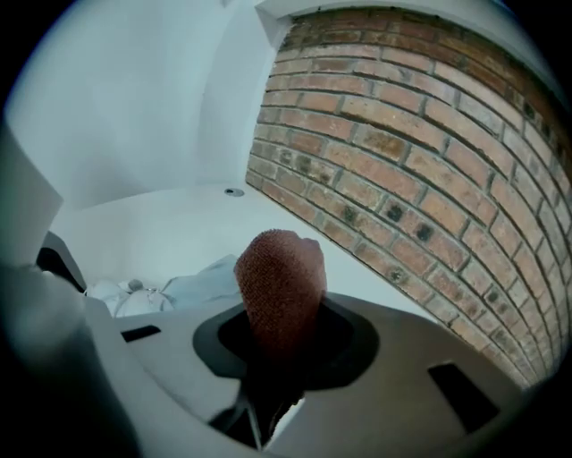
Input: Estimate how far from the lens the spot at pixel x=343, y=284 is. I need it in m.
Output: 0.256
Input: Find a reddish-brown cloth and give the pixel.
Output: x=279, y=277
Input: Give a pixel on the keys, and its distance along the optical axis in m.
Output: Not in this picture
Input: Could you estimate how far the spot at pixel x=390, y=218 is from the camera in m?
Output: 0.258
